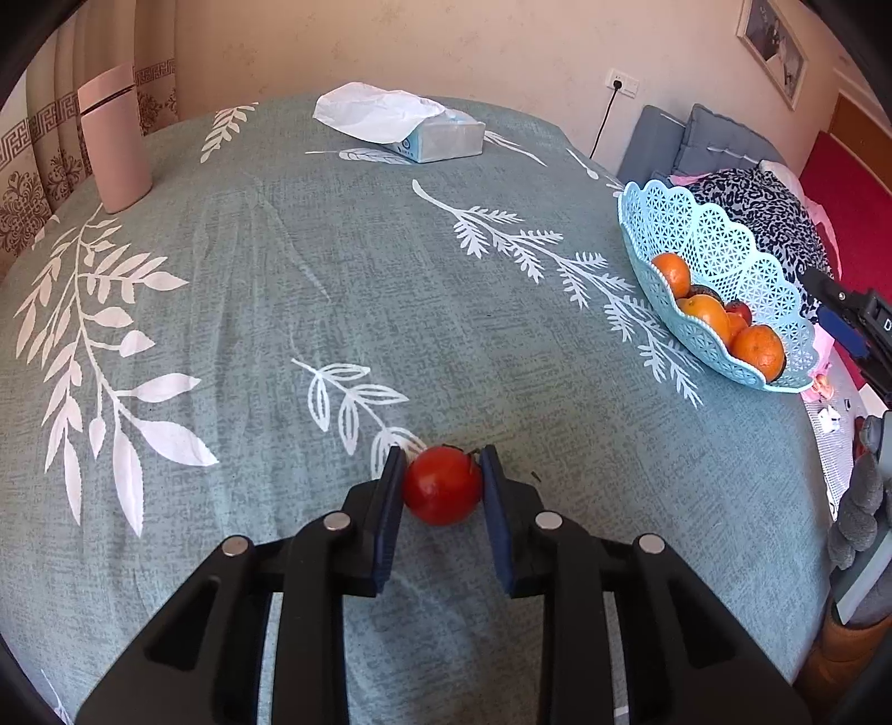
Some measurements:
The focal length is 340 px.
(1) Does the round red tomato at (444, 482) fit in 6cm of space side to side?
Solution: yes
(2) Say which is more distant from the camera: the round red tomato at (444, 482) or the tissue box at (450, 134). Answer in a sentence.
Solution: Between the round red tomato at (444, 482) and the tissue box at (450, 134), the more distant from the lens is the tissue box.
